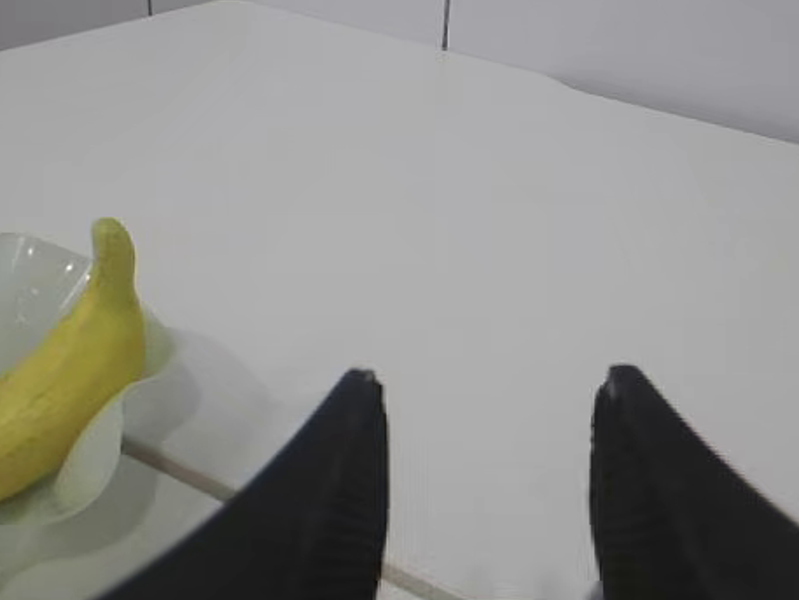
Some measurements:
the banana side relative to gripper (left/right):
left
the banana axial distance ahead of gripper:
15.0 centimeters
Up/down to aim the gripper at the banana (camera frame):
down
